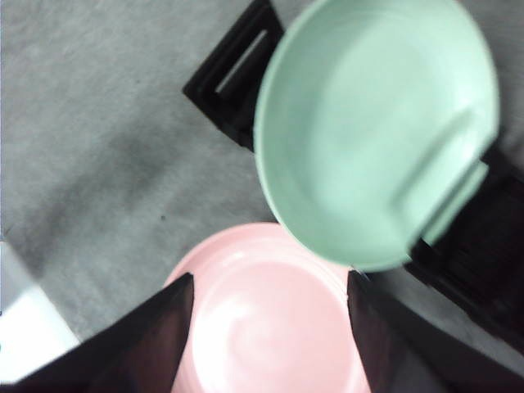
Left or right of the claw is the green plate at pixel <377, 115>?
right
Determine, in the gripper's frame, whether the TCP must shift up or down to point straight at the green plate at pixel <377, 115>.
up
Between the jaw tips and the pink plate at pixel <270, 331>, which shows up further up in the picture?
the jaw tips
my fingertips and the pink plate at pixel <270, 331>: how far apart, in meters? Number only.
0.220
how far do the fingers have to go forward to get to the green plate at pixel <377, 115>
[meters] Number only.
0.192
